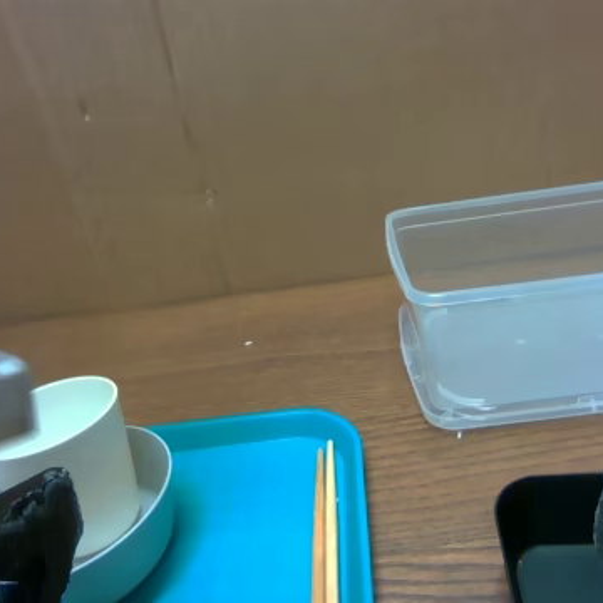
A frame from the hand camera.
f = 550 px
### From the camera's view, which side of the small white cup @ (x=77, y=441), left or right, is farther from the gripper?
left

### If the small white cup @ (x=77, y=441) were knocked straight sideways toward the farther of the photo's left and right edges, which edge would it head for, right or left?
right

